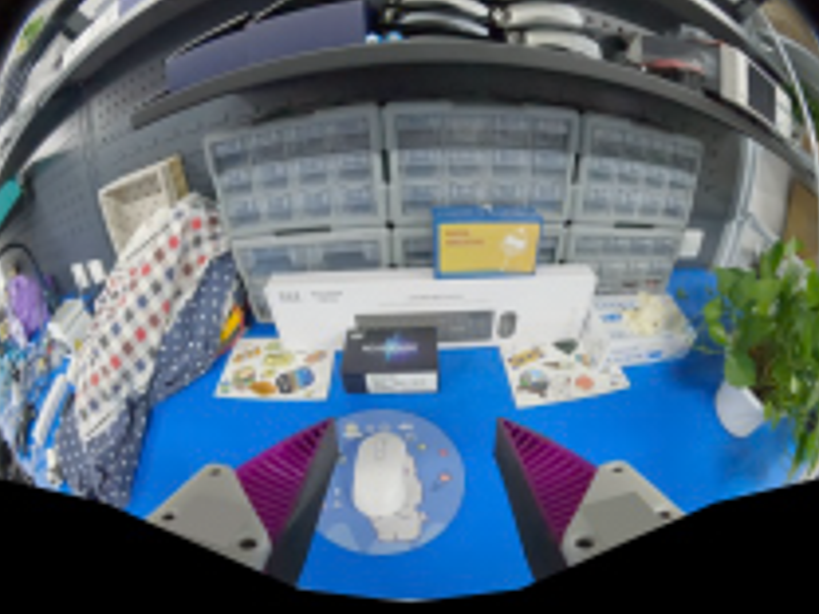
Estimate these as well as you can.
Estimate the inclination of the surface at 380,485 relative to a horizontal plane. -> 8°
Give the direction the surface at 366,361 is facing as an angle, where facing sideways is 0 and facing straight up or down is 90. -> 87°
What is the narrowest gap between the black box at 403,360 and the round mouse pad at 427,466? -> 1.3 inches
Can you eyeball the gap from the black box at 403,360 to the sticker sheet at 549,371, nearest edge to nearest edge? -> 4.3 inches
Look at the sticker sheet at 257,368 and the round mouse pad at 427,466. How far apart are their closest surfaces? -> 2.4 inches
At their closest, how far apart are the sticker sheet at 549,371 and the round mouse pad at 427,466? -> 4.7 inches
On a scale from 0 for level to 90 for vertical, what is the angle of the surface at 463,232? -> 85°
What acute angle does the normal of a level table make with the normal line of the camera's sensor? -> 52°
